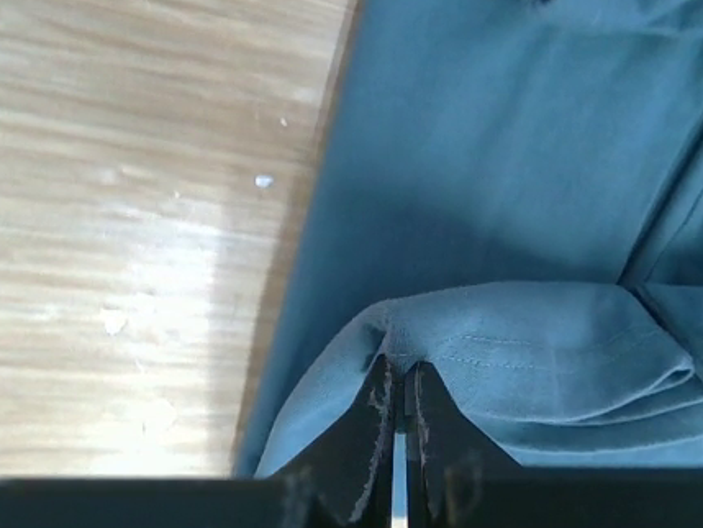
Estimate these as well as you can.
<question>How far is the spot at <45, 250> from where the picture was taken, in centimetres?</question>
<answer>Roughly 18.4 cm</answer>
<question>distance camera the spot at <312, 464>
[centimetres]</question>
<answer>Roughly 8.5 cm</answer>
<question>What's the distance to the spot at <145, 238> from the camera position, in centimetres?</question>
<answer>Roughly 19.0 cm</answer>
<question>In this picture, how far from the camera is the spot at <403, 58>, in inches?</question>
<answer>Roughly 7.2 in</answer>
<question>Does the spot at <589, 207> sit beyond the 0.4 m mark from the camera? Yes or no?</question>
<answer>No</answer>
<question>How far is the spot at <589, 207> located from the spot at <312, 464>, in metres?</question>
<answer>Roughly 0.169 m</answer>
